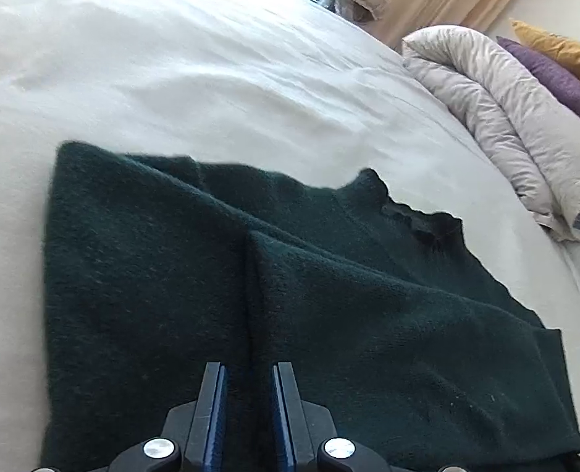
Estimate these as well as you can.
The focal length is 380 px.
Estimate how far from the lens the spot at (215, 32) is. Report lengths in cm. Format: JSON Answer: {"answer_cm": 42.1}
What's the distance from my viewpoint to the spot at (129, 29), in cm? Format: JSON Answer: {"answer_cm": 31.1}
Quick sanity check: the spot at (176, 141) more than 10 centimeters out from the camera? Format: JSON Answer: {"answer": true}
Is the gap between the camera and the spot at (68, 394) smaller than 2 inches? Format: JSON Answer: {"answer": false}
